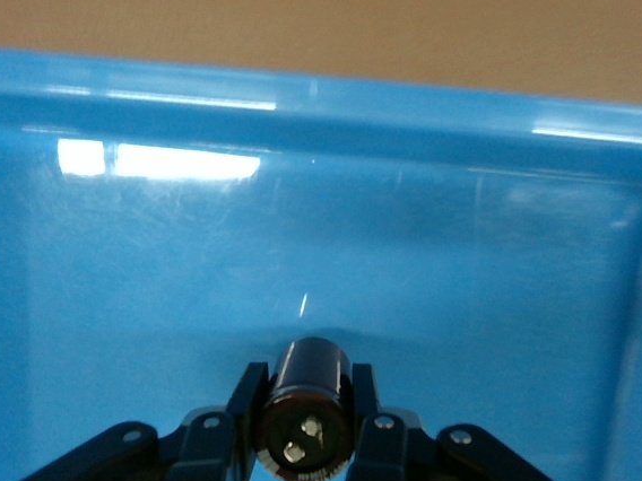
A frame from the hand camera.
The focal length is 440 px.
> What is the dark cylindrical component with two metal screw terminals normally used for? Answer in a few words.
Storing electrical charge
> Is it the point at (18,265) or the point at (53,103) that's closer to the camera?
the point at (53,103)
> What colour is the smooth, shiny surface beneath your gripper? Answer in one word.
Blue
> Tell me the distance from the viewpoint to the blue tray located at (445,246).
about 7.0 inches
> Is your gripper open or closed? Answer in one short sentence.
It is partly open, with its fingers closed around a dark cylinder.
